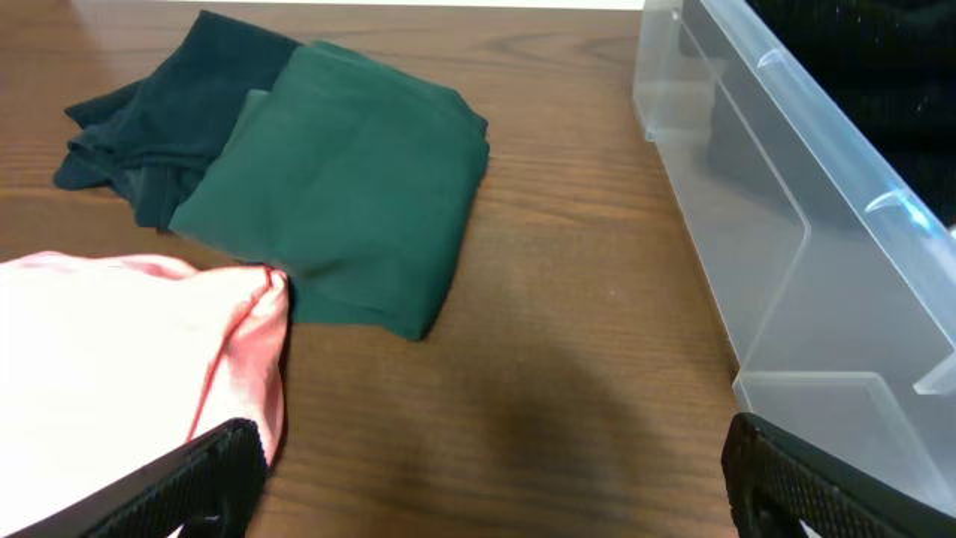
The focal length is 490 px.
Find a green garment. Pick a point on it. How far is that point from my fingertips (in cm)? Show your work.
Where the fingertips would meet: pixel (476, 442), depth ≈ 9.5 cm
Green garment: pixel (333, 196), depth ≈ 23.8 cm
Ahead = object depth - fingertip depth = 23.8 - 9.5 = 14.3 cm
Right of the fingertips ≈ -7.2 cm
Down from the fingertips ≈ -7.0 cm
Straight-line distance = √(ahead² + right² + down²) = √(14.3² + (-7.2)² + (-7.0)²) = 17.5 cm
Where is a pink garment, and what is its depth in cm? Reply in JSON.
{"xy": [141, 338], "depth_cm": 20.0}
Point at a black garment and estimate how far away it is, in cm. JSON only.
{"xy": [147, 144], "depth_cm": 32.1}
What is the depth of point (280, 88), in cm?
26.0
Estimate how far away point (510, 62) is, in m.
0.455
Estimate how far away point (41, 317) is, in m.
0.205
